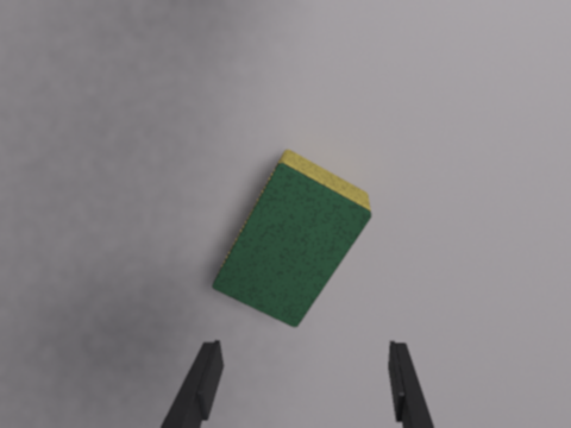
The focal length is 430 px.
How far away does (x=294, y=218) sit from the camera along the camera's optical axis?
272 millimetres

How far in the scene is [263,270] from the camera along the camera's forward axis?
0.948 ft

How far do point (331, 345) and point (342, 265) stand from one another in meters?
0.076

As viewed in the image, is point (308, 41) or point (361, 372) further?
point (361, 372)

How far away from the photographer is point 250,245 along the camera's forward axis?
0.928ft

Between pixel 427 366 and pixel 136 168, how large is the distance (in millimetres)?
277

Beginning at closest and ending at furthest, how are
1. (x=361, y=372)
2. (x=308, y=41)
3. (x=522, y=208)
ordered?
(x=308, y=41) < (x=522, y=208) < (x=361, y=372)

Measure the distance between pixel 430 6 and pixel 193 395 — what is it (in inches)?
9.50

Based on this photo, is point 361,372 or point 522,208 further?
point 361,372

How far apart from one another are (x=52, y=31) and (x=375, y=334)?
0.309 metres

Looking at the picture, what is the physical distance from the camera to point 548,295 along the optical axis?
12.38 inches

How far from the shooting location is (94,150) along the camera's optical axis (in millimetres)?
312

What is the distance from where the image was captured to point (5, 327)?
38.5cm

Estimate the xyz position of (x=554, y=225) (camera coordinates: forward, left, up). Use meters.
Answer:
(0.292, -0.191, -0.008)

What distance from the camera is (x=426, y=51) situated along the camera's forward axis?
0.260 metres

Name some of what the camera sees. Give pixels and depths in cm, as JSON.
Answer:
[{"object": "sponge", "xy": [293, 239], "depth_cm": 27.7}]

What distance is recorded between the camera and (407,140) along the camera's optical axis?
11.11 inches

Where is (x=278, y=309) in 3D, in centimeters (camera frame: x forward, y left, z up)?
(30.0, 0.4, -6.6)
